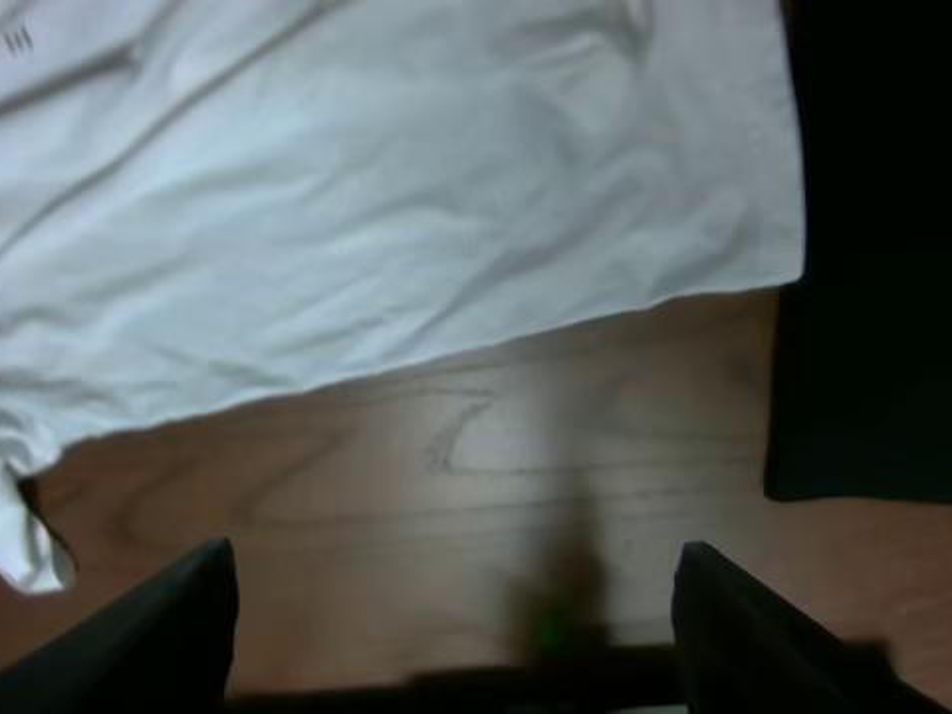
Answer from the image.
Which direction and how far sideways to align the fingertips with the white cloth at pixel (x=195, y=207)?
1) 14 centimetres left
2) 14 centimetres right
Answer:
1
Which way to the black garment at pixel (x=935, y=407) from the tool tip, left or right?
1) right
2) left
Answer:
1
how far till the fingertips are even with the black garment at pixel (x=935, y=407)
1) 38 centimetres
2) 11 centimetres
3) 20 centimetres
4) 6 centimetres
Answer:
3
In the direction the gripper is pointing, how far off is the white cloth?
1) 10 centimetres
2) 27 centimetres
3) 45 centimetres
4) 16 centimetres
Answer:
2
